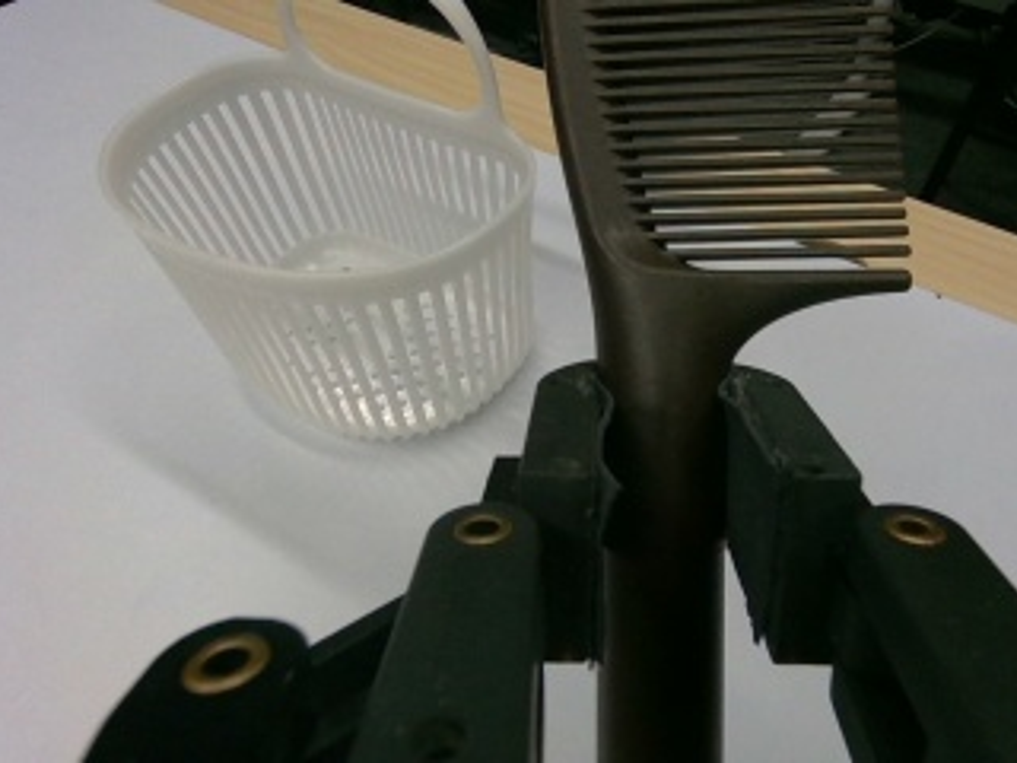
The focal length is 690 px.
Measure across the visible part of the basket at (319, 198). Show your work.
Actual span ≈ 14.8 cm
Edges: (257, 62), (498, 390)
Span in pixels = sqrt((498 - 257)^2 + (390 - 62)^2) = 407 px
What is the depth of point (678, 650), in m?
0.08
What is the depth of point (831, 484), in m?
0.07
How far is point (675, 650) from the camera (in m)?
0.08
